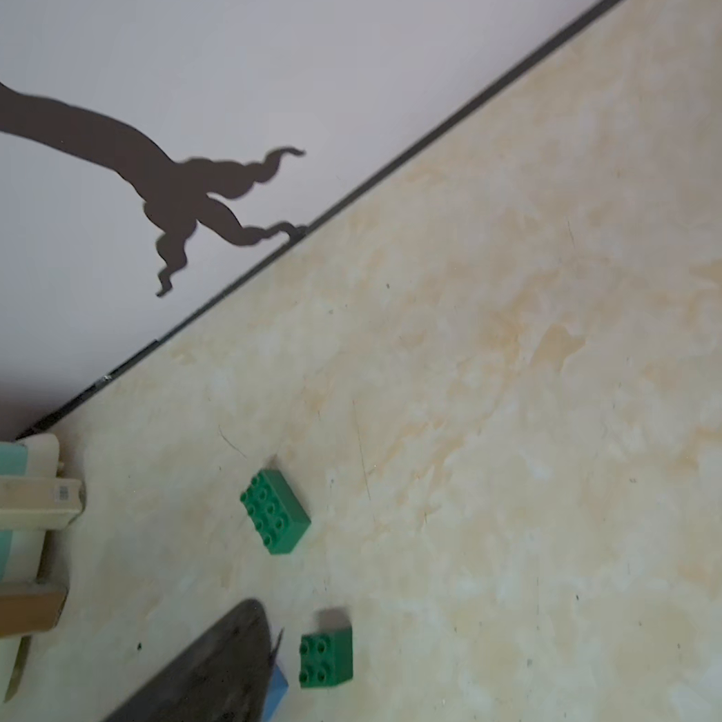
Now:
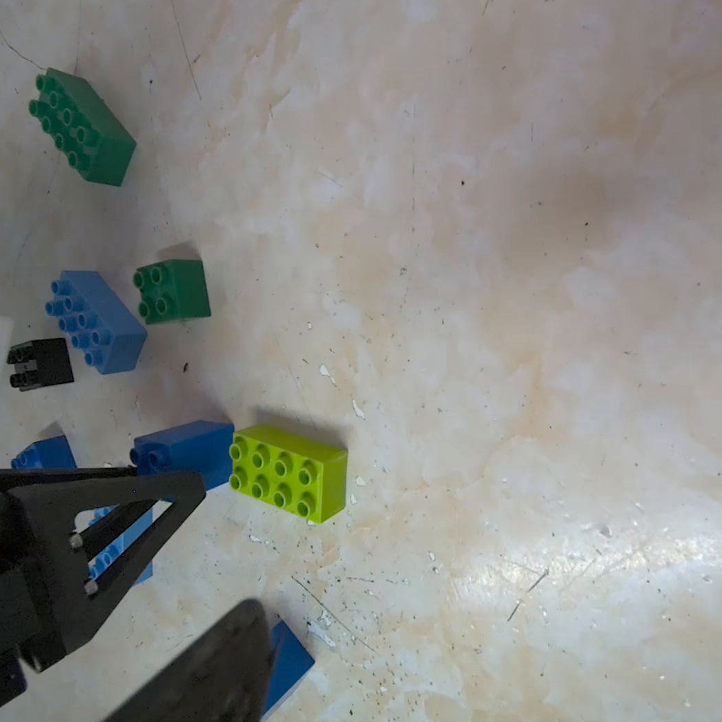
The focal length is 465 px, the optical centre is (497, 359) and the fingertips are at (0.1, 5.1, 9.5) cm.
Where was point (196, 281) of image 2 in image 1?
[346, 647]
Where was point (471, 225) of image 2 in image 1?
[585, 633]
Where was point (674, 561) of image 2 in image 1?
out of view
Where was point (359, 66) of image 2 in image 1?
[496, 499]
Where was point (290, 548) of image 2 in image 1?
out of view
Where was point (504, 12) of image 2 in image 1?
[601, 483]
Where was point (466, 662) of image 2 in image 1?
out of view
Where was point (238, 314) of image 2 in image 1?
[379, 680]
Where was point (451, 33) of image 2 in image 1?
[564, 489]
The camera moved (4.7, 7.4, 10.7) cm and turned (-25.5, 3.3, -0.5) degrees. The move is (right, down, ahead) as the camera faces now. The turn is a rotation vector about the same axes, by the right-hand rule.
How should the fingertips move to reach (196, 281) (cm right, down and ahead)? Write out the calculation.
Same point in image 1: (346, 647)
Lens distortion: small
Corrected for the turn = (346, 647) rotated by (25.5, -3.3, 0.5) degrees = (339, 412)
Shift in x = 339 - 196 = 143 px
Pixels from centre = 339 - 497 = -158 px
Depth = (focal length × move right - pixels from centre × move ahead) / shift = (465 × 4.7 - (-158) × 10.7) / 143 = (2185.5 - (-1690.6)) / 143 = 3876.1 / 143 = 27.1 cm
Right of the camera ≈ -17.6 cm
Down from the camera ≈ -4.2 cm
From the fingertips = (right, down, depth) - fingertips = (-17.6, -4.2, 27.1) - (0.1, 5.1, 9.5) = (-17.7, -9.3, 17.6) cm
Would the fingertips close on that exact spot? no
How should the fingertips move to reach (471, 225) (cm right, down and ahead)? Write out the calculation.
Same point in image 1: (585, 633)
Lens distortion: small, but non-square pixels can throw off triangulation
Estimated depth ≈ 21.0 cm
Right of the camera ≈ -1.2 cm
Down from the camera ≈ -5.6 cm
From the fingertips = (right, down, depth) - fingertips = (-1.2, -5.6, 21.0) - (0.1, 5.1, 9.5) = (-1.3, -10.7, 11.5) cm
Would the fingertips close on that exact spot? no
